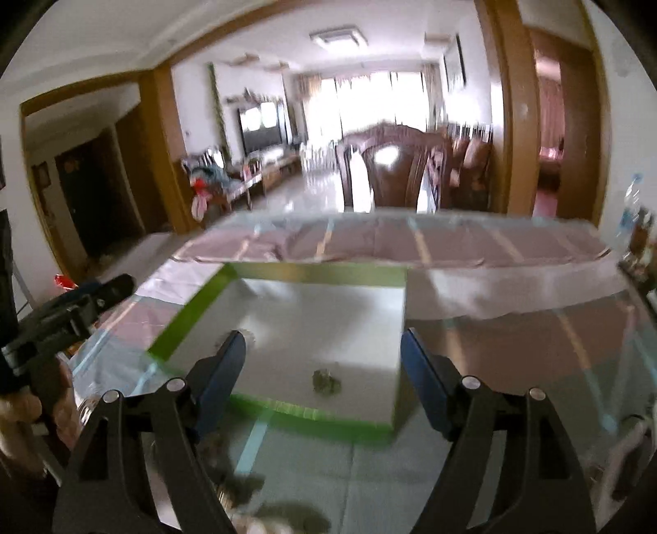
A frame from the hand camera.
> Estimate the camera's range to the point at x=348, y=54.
Looks like 3.72 metres.
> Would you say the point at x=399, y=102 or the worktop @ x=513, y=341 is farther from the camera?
I think the point at x=399, y=102.
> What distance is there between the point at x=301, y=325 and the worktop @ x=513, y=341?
Around 0.30 metres, point to point.
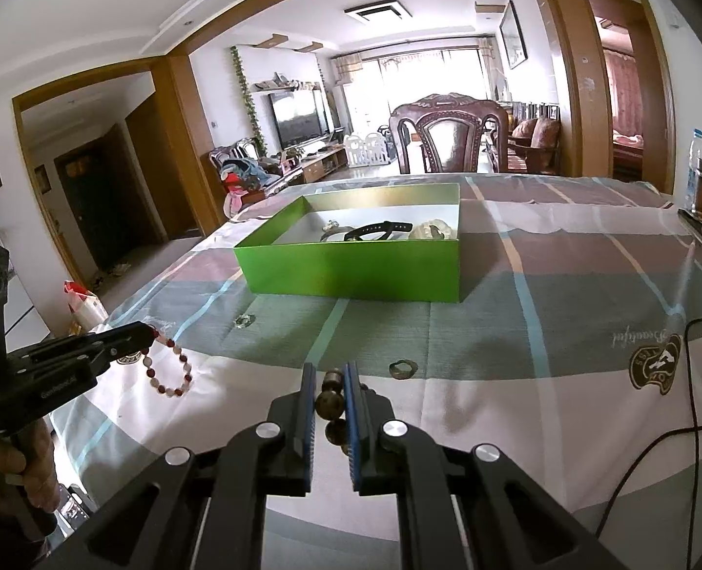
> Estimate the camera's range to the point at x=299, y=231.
Looks like 0.51 metres.
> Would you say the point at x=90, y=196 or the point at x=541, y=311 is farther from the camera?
I think the point at x=90, y=196.
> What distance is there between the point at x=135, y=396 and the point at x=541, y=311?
Around 0.45 metres, point to point.
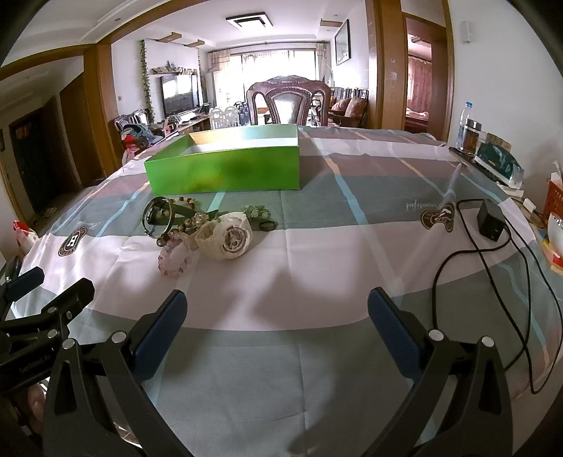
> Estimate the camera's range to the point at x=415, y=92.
Looks like 3.43 metres.
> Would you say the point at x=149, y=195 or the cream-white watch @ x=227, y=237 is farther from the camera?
I think the point at x=149, y=195.
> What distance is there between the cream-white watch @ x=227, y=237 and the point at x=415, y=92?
Around 5.44 metres, point to point.
